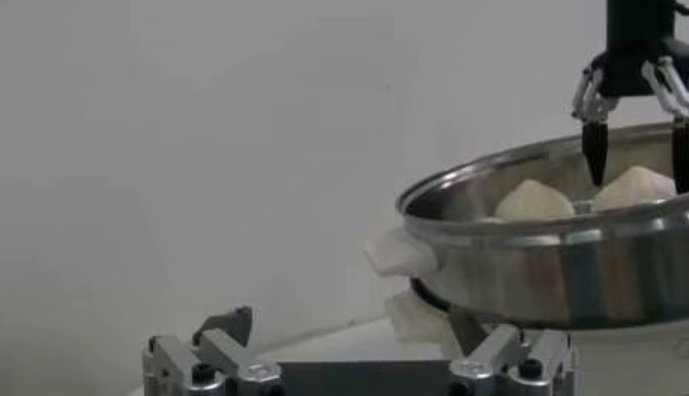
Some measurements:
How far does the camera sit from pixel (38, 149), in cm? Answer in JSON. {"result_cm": 64.4}
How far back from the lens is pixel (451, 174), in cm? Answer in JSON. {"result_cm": 52.6}
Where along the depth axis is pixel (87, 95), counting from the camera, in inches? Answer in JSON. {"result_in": 25.3}
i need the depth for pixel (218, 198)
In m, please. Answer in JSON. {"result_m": 0.689}
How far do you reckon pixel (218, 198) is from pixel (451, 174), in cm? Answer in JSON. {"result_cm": 33.4}
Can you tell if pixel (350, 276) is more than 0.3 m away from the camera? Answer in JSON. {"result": true}
